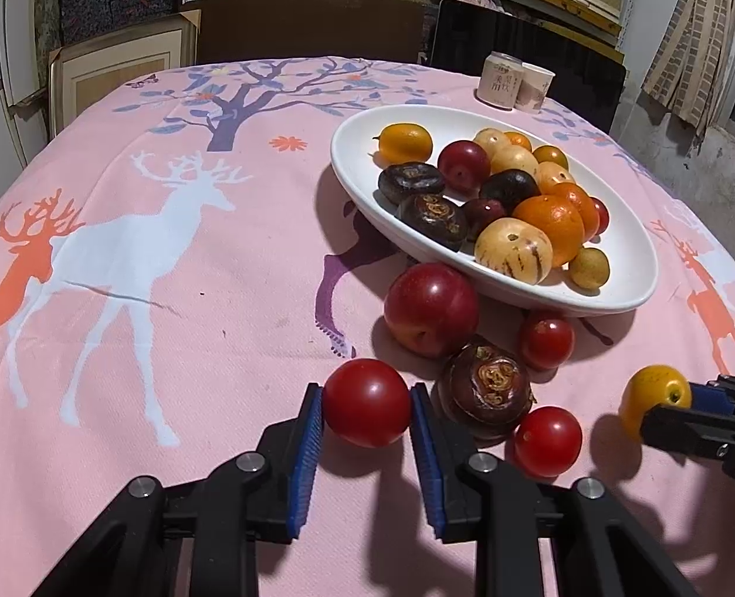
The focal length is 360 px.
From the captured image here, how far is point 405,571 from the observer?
0.321 ft

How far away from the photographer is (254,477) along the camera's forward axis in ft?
0.235

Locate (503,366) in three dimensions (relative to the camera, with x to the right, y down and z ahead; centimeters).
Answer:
(5.6, 2.8, 14.0)

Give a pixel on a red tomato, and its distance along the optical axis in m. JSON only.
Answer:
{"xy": [367, 415], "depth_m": 0.106}

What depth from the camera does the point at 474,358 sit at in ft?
0.465

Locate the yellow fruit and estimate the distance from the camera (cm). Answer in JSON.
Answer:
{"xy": [646, 394], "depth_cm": 11.4}

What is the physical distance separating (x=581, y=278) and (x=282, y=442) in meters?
0.191

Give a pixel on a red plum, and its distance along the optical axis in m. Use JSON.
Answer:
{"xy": [432, 309], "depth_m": 0.141}

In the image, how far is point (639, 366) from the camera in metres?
0.173

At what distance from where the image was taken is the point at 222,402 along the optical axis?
0.132 metres

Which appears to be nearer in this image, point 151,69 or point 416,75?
point 416,75

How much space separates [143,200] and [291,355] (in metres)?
0.157

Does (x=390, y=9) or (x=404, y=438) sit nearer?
(x=404, y=438)

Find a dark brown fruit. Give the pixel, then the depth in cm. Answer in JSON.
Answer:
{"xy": [485, 389], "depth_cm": 13.2}

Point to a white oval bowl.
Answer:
(628,295)

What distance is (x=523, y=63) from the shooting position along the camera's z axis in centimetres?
47.5

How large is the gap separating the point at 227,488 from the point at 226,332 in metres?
0.097

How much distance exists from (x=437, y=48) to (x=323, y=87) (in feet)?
3.144

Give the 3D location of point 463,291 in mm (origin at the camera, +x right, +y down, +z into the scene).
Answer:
(40, -3, 145)

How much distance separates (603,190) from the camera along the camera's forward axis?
0.272 metres

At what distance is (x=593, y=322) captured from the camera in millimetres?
195
